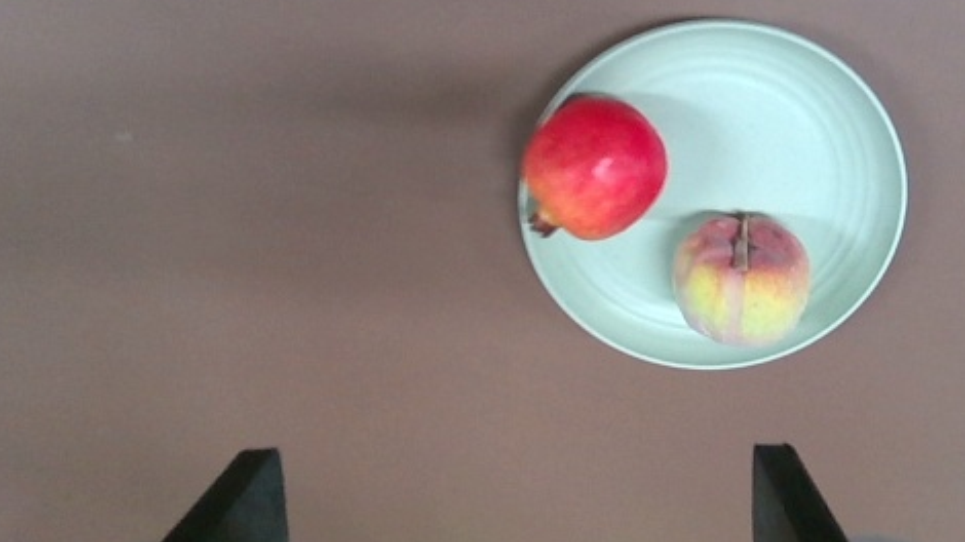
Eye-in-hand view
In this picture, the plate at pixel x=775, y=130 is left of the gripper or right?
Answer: Easy: right.
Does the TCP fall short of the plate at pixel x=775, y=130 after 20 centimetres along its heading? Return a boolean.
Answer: True
